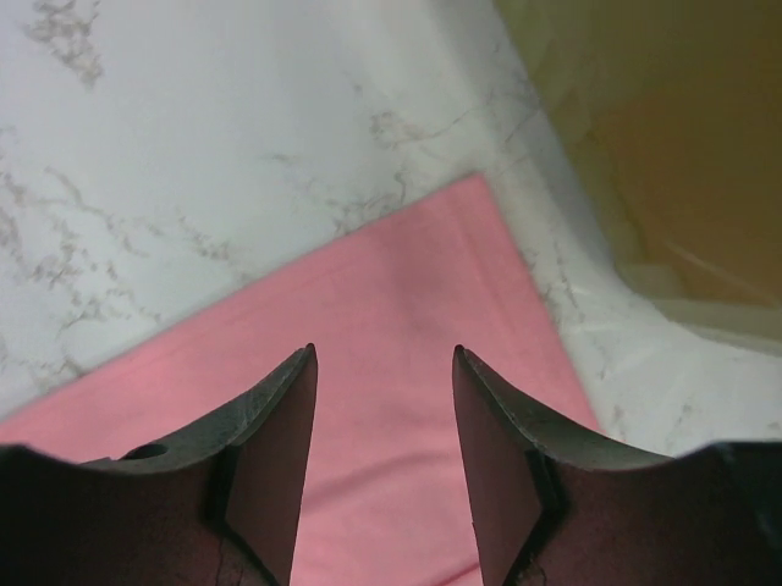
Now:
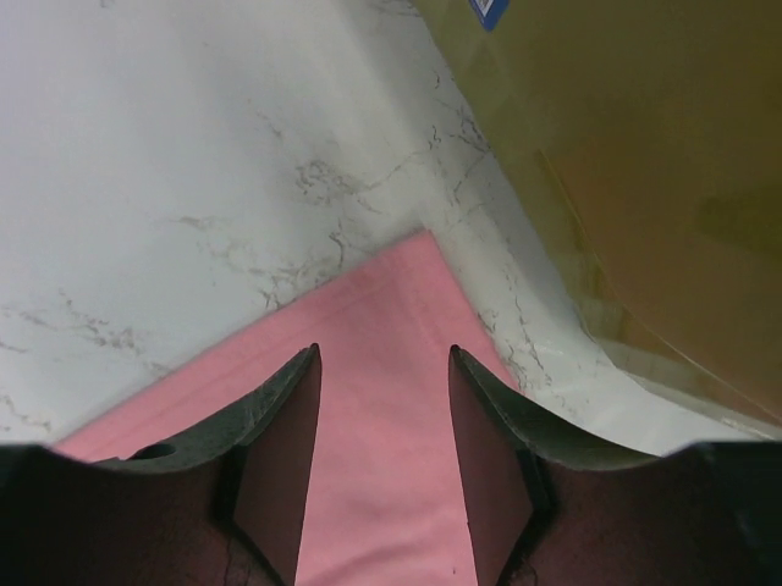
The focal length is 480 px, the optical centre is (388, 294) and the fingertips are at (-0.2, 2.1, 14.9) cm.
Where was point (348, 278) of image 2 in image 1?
[406, 213]
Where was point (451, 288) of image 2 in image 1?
[497, 227]
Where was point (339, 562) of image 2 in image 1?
[378, 460]
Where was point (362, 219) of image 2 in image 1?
[423, 162]
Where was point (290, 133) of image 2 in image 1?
[368, 88]
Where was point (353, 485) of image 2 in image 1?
[397, 394]
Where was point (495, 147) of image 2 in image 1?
[545, 105]
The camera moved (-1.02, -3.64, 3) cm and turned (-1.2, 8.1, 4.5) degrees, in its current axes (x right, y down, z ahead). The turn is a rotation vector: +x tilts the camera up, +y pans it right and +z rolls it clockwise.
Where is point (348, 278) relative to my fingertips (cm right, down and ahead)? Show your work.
Same point in image 1: (406, 213)
Lens distortion: small
Corrected for the turn = (406, 213) rotated by (1.2, -8.1, -4.5) degrees = (331, 204)
Shift in y = 204 - 278 = -74 px
Pixels from centre = 204 - 294 = -90 px
Depth = (focal length * move down - pixels from centre * move ahead) / shift = (480 * (-3.64) - (-90) * 3) / (-74) = (-1747.2 - (-270)) / (-74) = -1477.2 / (-74) = 20.0 cm
Right of the camera = (x - centre x) * depth / focal length = (348 - 388) * 20.0 / 480 = -1.7 cm
Down from the camera = (y - centre y) * depth / focal length = (278 - 294) * 20.0 / 480 = -0.7 cm
From the fingertips = (right, down, depth) - fingertips = (-1.7, -0.7, 20.0) - (-0.2, 2.1, 14.9) = (-1.5, -2.8, 5.1) cm
If I closed now, would that point be between the fingertips? no
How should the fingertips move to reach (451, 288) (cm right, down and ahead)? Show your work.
Same point in image 1: (497, 227)
Lens distortion: small
Corrected for the turn = (497, 227) rotated by (1.2, -8.1, -4.5) degrees = (422, 213)
Shift in y = 213 - 288 = -75 px
Pixels from centre = 213 - 294 = -81 px
Depth = (focal length * move down - pixels from centre * move ahead) / shift = (480 * (-3.64) - (-81) * 3) / (-75) = (-1747.2 - (-243)) / (-75) = -1504.2 / (-75) = 20.1 cm
Right of the camera = (x - centre x) * depth / focal length = (451 - 388) * 20.1 / 480 = 2.6 cm
Down from the camera = (y - centre y) * depth / focal length = (288 - 294) * 20.1 / 480 = -0.3 cm
From the fingertips = (right, down, depth) - fingertips = (2.6, -0.3, 20.1) - (-0.2, 2.1, 14.9) = (2.8, -2.4, 5.2) cm
If I closed now, would that point be between the fingertips? no
